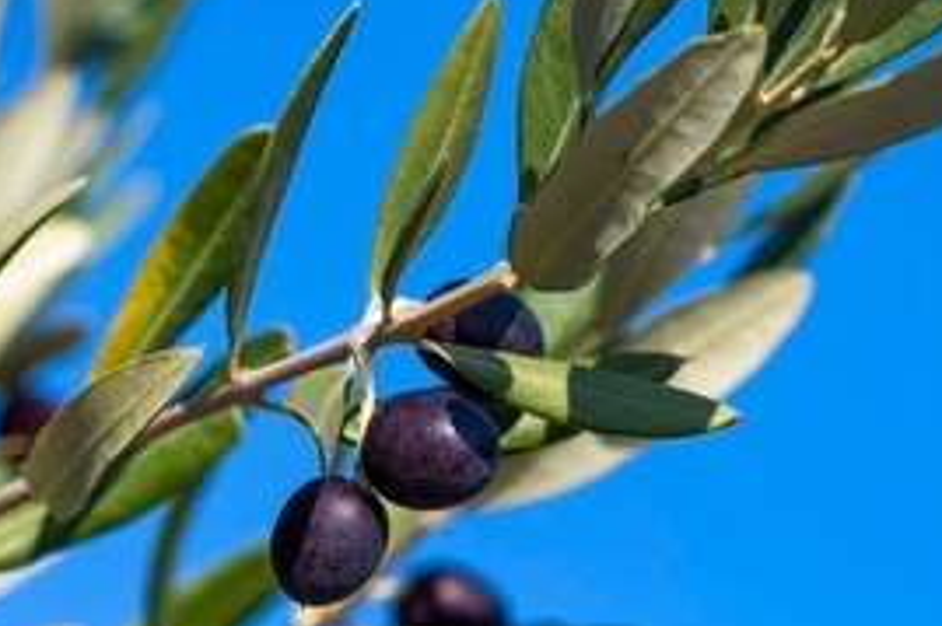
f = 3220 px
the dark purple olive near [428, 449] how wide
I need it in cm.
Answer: 1.7 cm
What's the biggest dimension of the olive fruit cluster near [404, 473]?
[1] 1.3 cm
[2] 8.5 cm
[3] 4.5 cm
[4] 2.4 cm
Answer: 3
